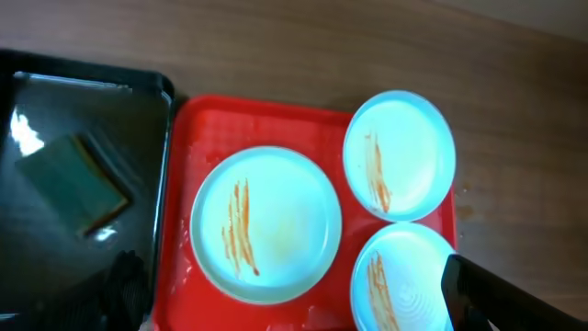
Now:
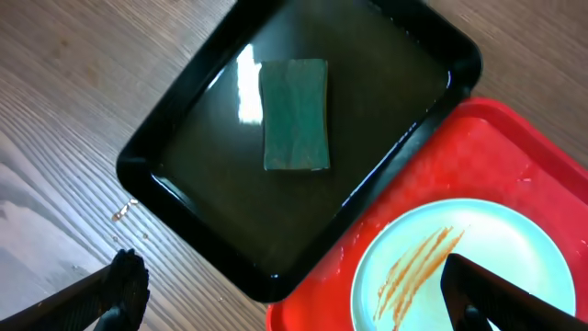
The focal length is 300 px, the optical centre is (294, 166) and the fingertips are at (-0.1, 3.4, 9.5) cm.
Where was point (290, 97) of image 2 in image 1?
[56, 171]
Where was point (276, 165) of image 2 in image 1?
[78, 225]
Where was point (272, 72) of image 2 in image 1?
[29, 163]
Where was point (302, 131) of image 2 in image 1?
[83, 189]
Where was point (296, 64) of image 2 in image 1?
[46, 147]
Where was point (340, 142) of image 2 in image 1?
[124, 177]
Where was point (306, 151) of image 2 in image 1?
[95, 199]
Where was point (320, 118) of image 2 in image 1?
[88, 172]
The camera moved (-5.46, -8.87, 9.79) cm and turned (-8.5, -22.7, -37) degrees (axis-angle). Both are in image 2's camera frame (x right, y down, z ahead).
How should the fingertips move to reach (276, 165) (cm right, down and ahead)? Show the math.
In image 1: (78, 225)
Lens distortion: small
Corrected for the turn = (78, 225) rotated by (8.5, 22.7, 37) degrees = (236, 91)
Disparity in y = 91 - 165 = -74 px
Pixels from centre = 91 - 166 = -75 px
Depth = (focal length × move down - pixels from centre × move ahead) / disparity = (300 × (-8.87) - (-75) × 9.79) / (-74) = (-2661 - (-734.25)) / (-74) = -1926.75 / (-74) = 26.0 cm
Right of the camera = (x - centre x) × depth / focal length = (276 - 294) × 26.0 / 300 = -1.6 cm
Down from the camera = (y - centre y) × depth / focal length = (165 - 166) × 26.0 / 300 = -0.1 cm
From the fingertips = (right, down, depth) - fingertips = (-1.6, -0.1, 26.0) - (-0.1, 3.4, 9.5) = (-1.5, -3.5, 16.5) cm
If I closed now, would that point be between the fingertips? no
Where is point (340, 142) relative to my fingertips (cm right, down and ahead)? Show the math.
In image 1: (124, 177)
Lens distortion: small
Corrected for the turn = (124, 177) rotated by (8.5, 22.7, 37) degrees = (286, 76)
Disparity in y = 76 - 142 = -66 px
Pixels from centre = 76 - 166 = -90 px
Depth = (focal length × move down - pixels from centre × move ahead) / disparity = (300 × (-8.87) - (-90) × 9.79) / (-66) = (-2661 - (-881.1)) / (-66) = -1779.9 / (-66) = 27.0 cm
Right of the camera = (x - centre x) × depth / focal length = (340 - 294) × 27.0 / 300 = 4.1 cm
Down from the camera = (y - centre y) × depth / focal length = (142 - 166) × 27.0 / 300 = -2.2 cm
From the fingertips = (right, down, depth) - fingertips = (4.1, -2.2, 27.0) - (-0.1, 3.4, 9.5) = (4.2, -5.6, 17.5) cm
If I closed now, would that point be between the fingertips? no
